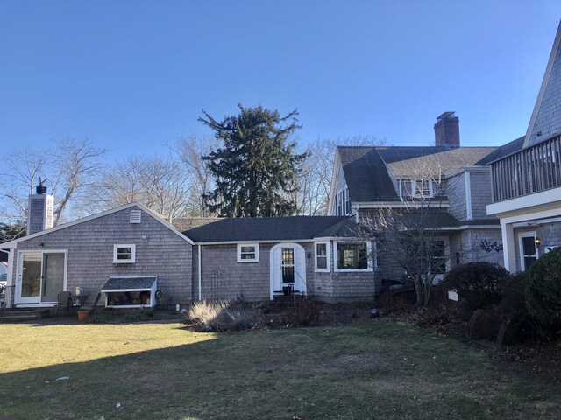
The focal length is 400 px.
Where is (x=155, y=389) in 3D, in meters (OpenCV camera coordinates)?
(-1.86, 2.69, 6.01)

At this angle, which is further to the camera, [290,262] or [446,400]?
[290,262]

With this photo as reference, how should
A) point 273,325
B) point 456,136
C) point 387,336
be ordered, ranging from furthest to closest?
point 456,136, point 273,325, point 387,336

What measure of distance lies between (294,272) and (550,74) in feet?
39.1

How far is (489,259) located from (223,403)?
604 inches

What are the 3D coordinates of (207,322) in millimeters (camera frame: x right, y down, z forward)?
(-2094, 3222, 11531)

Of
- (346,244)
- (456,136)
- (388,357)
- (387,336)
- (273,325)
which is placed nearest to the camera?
(388,357)

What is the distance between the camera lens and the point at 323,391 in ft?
18.3

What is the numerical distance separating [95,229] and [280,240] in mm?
7985

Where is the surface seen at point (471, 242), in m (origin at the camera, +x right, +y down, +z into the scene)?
(8.12, 1.40, 17.17)

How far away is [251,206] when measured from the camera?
31516 millimetres

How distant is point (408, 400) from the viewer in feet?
16.7

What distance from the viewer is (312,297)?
17.3m

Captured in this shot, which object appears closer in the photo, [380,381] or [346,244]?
[380,381]

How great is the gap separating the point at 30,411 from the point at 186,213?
32366 mm

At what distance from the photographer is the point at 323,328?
1111 centimetres

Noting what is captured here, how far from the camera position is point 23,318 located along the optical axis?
15.2 meters

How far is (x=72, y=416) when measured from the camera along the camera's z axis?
5090mm

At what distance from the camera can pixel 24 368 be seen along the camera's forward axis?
7727 millimetres

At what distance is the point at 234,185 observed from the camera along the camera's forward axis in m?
32.1

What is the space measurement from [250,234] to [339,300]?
16.3ft

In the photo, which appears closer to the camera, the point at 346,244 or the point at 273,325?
the point at 273,325

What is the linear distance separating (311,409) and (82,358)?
579cm
